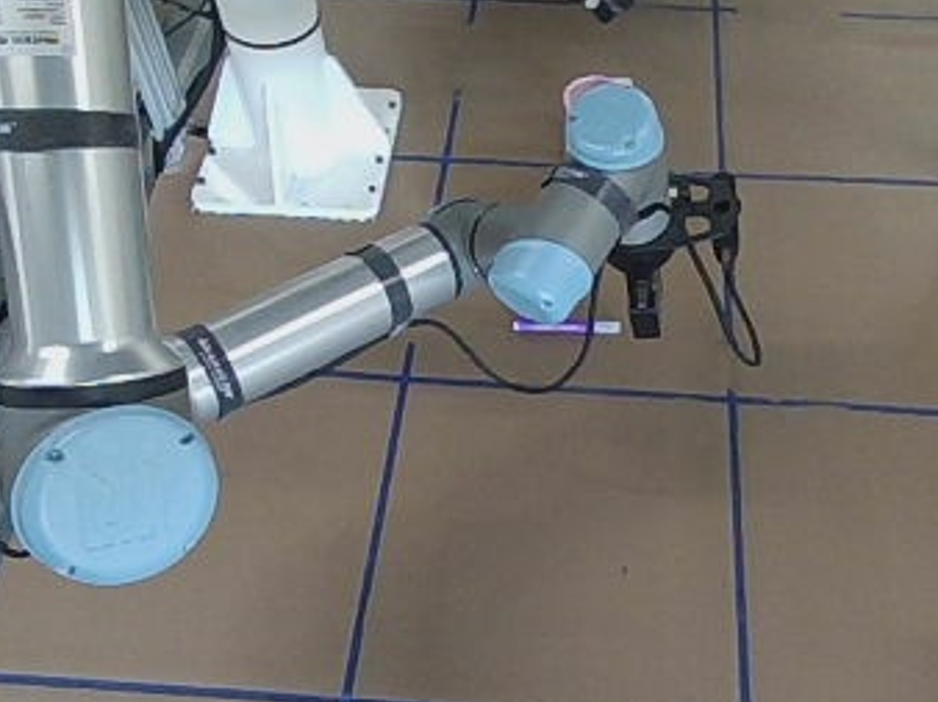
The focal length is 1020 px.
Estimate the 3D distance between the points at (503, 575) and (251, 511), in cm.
29.6
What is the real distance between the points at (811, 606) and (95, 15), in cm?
85.3
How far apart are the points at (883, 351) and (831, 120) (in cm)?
43.8
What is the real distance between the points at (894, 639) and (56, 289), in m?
0.854
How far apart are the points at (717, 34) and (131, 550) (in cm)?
135.0
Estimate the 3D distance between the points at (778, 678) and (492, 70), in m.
1.032
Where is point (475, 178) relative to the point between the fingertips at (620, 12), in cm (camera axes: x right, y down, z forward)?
-19.8, 19.8, 9.9
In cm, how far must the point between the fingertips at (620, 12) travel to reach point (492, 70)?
30.1
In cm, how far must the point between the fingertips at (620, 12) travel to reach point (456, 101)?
31.3
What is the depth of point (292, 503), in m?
1.154
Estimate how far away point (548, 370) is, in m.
1.262
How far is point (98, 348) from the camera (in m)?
0.613
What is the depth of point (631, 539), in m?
1.131
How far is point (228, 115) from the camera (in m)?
1.438
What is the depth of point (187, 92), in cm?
142.4
